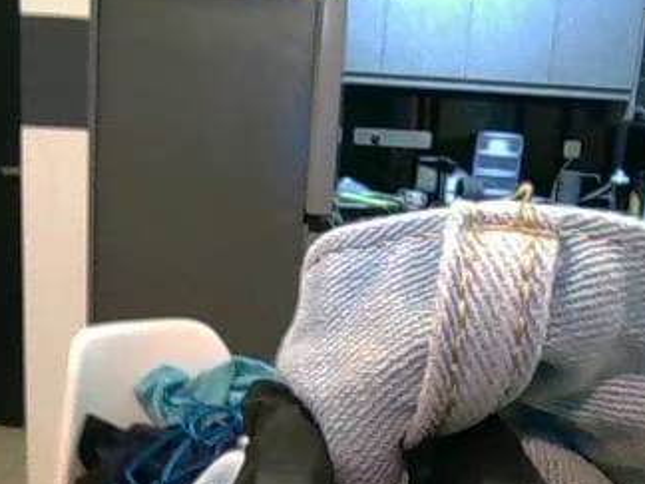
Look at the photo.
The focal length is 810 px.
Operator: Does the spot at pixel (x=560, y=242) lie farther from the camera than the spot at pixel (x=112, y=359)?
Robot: No.
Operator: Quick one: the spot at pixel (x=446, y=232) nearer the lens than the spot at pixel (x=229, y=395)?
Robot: Yes.
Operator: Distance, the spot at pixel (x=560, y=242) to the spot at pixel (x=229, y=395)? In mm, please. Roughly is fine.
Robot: 939
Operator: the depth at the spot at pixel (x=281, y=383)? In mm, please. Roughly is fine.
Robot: 93
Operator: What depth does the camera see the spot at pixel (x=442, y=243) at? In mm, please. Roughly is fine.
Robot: 90
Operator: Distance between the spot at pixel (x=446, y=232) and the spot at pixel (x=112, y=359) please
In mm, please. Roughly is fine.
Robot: 972
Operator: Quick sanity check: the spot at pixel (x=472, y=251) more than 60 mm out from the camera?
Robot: Yes.
